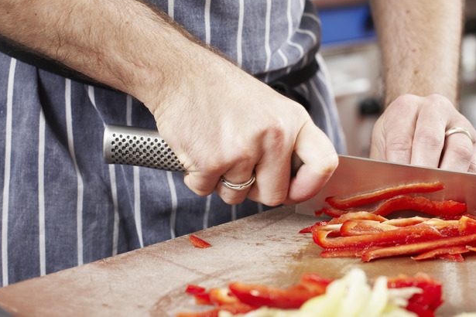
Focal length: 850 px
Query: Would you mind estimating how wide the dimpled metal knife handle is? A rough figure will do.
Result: 24 mm
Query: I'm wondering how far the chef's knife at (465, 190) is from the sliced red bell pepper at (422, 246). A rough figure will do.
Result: 62 mm
